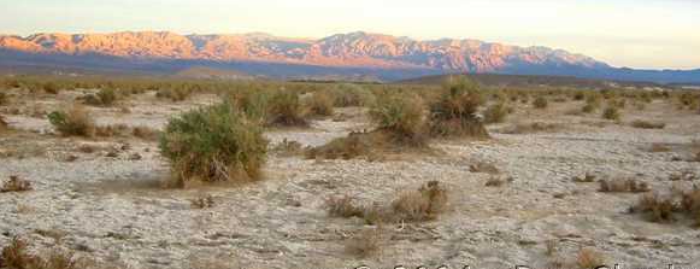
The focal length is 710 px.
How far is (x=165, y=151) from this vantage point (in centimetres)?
1201

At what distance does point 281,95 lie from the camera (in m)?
24.9

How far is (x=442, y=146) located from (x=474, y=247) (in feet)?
33.4

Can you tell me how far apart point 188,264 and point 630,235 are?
17.3ft

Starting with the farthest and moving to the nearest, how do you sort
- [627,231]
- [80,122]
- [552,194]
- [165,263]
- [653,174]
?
[80,122], [653,174], [552,194], [627,231], [165,263]

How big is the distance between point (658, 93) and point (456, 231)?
50733mm

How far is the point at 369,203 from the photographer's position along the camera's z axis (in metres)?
10.6

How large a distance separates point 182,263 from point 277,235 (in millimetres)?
1552

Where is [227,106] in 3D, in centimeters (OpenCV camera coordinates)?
(-224, -51, 1307)

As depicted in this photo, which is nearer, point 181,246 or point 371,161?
point 181,246

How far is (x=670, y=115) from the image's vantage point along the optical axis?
1284 inches

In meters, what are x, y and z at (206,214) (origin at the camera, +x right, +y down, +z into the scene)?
(-1.96, 1.09, 9.86)

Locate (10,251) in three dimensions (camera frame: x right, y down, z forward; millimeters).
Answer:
(-3256, 1121, 6989)

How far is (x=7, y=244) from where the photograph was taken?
798 centimetres

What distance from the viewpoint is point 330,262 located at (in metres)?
7.52

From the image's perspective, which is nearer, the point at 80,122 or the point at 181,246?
the point at 181,246

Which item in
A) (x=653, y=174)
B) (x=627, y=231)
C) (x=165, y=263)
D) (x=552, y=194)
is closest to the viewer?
(x=165, y=263)

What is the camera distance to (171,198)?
432 inches

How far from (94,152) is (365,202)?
317 inches

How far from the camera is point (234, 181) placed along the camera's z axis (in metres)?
12.1

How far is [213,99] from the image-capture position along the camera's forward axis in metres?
41.0

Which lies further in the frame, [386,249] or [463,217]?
[463,217]

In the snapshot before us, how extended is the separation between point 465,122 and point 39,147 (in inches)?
442
